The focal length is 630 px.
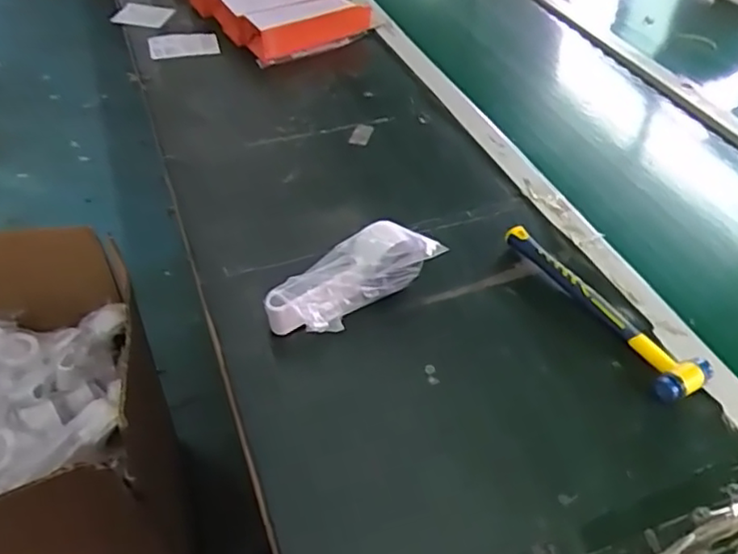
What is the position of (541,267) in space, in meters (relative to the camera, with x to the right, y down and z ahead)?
(0.183, -0.010, 0.672)

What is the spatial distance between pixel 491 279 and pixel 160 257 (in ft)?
4.590

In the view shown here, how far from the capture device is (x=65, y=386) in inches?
34.28

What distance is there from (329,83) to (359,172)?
23.4 cm

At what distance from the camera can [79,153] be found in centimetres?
210.7

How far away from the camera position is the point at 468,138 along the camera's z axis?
88.8 cm

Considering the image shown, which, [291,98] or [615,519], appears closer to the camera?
[615,519]

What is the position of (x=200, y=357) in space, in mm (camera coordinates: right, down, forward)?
(-386, 184, 1457)

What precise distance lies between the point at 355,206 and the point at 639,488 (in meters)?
0.446

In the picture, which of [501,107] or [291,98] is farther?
[501,107]

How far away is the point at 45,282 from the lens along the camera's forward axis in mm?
993

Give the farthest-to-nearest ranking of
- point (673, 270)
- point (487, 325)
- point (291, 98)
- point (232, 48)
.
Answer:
point (232, 48) > point (291, 98) > point (673, 270) > point (487, 325)

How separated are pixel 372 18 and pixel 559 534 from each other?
0.873 metres

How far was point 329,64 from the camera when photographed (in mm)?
1043

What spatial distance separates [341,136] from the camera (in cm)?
87.2

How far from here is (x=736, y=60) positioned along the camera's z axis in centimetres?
189.2

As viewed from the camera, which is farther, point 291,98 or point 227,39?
point 227,39

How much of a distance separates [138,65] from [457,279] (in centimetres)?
66.8

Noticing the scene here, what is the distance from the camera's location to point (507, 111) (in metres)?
1.106

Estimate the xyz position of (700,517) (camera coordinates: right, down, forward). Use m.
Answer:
(0.258, 0.187, 0.494)

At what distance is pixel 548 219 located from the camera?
760mm

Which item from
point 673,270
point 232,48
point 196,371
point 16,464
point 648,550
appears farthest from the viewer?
point 196,371

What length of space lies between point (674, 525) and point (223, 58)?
892 mm
